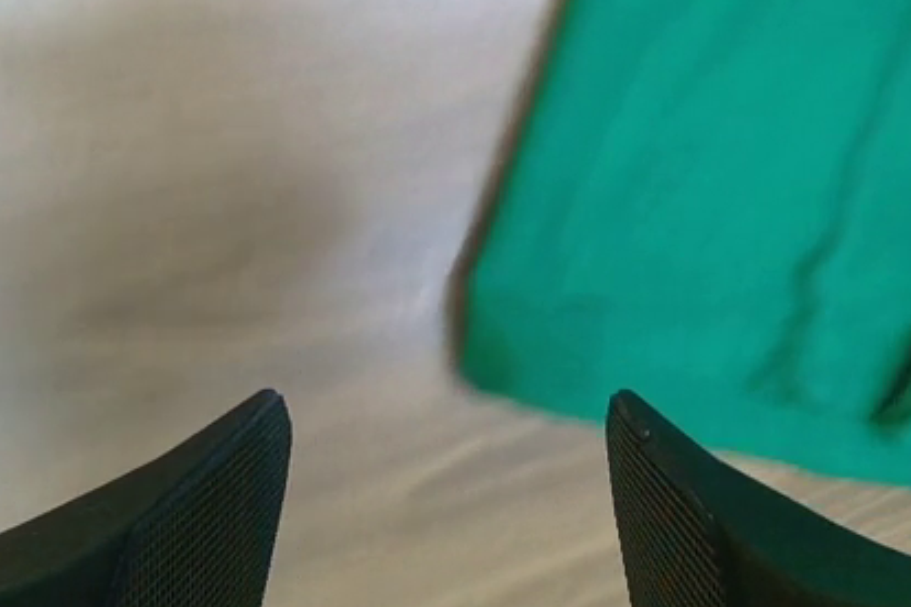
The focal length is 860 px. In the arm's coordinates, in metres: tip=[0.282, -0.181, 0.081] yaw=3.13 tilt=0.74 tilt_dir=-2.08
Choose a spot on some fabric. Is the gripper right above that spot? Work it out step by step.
Fabric: pixel (837, 181)
Spot straight below the gripper: (339, 303)
Gap right in the image ≈ 0.159 m
Gap up in the image ≈ 0.022 m
Image right, in the arm's axes = (cos(yaw), sin(yaw)) = (cos(3.13), sin(3.13)) = (-1.000, 0.012)
Image up, in the arm's axes = (-sin(yaw), cos(yaw)) = (-0.012, -1.000)
Move = gap right × image right + gap up × image up = 0.159 × (-1.000, 0.012) + 0.022 × (-0.012, -1.000) = (-0.159, -0.020) m
Goal = tip + move = (0.282, -0.181) + (-0.159, -0.020) = (0.123, -0.201) m
Distance to move = √((-0.159)² + (-0.020)²) = 0.160 m
Lined up (within 0.02 m)? 0.160 ≥ 0.02, so no
